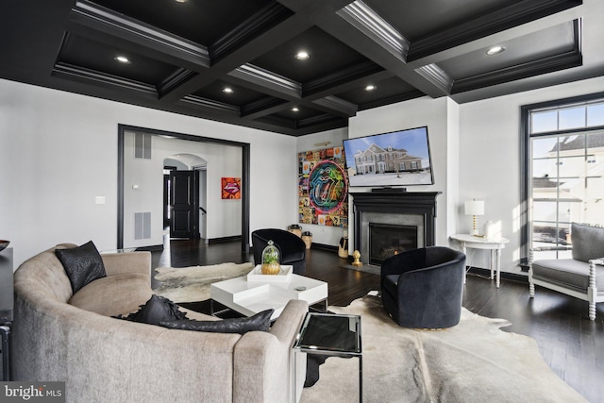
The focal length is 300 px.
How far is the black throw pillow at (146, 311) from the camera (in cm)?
136.8
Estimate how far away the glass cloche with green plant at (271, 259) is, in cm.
329.7
